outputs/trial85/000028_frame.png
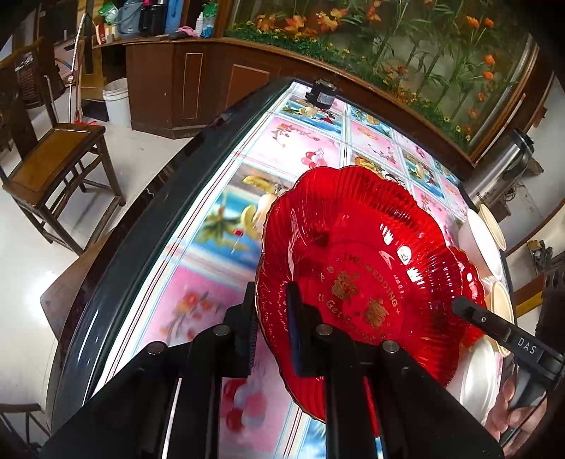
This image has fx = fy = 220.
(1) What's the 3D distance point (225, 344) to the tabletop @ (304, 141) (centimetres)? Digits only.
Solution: 31.6
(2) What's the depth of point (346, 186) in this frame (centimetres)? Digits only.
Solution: 19.2
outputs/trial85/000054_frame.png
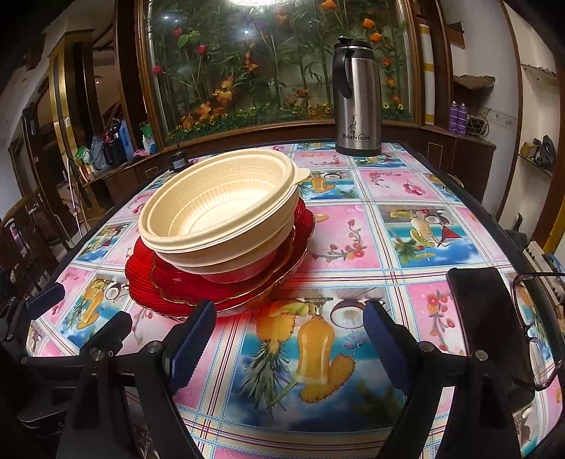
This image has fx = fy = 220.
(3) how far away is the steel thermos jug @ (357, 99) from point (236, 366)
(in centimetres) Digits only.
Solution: 54.8
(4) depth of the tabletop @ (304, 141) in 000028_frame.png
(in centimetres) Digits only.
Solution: 32.1
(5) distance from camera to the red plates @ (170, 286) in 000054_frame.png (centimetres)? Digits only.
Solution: 19.0
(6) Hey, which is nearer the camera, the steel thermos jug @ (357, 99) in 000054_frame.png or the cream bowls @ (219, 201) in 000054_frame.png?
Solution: cream bowls
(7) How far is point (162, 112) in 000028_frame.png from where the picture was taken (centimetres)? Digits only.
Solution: 115.6
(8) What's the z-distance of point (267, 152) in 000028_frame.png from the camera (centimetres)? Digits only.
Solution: 28.1
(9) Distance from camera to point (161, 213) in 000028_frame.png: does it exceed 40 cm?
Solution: No
